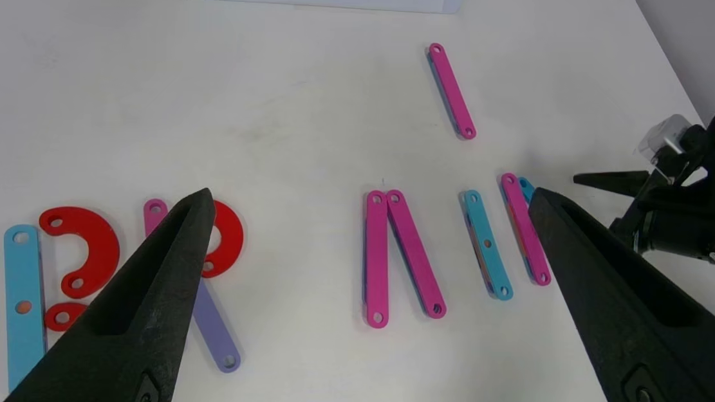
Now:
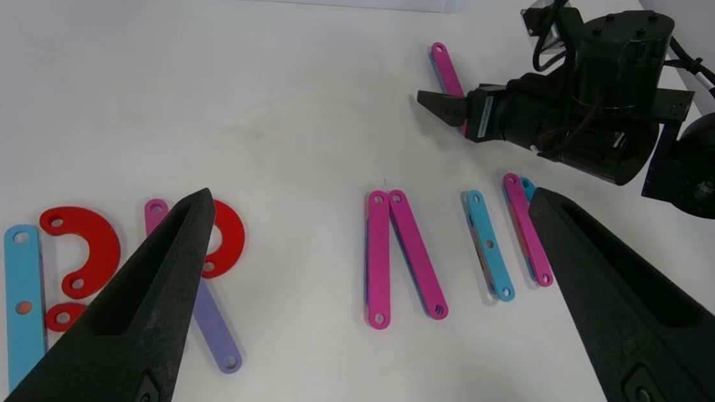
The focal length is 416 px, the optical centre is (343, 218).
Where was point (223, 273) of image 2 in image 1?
[222, 273]
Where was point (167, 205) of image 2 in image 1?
[166, 205]
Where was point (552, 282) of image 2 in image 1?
[550, 281]
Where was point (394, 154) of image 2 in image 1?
[392, 154]
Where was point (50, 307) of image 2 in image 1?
[49, 306]
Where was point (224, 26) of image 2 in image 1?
[222, 27]
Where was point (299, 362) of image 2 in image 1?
[298, 361]
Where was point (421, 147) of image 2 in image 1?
[419, 147]
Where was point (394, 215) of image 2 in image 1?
[392, 214]
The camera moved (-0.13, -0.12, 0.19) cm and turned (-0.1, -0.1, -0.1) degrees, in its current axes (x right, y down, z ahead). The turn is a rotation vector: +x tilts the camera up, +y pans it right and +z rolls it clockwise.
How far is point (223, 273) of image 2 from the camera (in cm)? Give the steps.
In image 1: (222, 273)
Lens distortion: small
With the camera's turn undone = (222, 273) rotated by (0.1, 0.1, 0.1) degrees = (223, 272)
Disparity in y = 272 - 273 = -1 px, too small to triangulate
Depth ≈ 33.8 cm
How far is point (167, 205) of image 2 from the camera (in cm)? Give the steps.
In image 1: (166, 205)
Lens distortion: small
With the camera's turn undone = (166, 205) rotated by (0.1, 0.1, 0.1) degrees = (167, 204)
Disparity in y = 204 - 205 = -1 px, too small to triangulate
Depth ≈ 33.7 cm
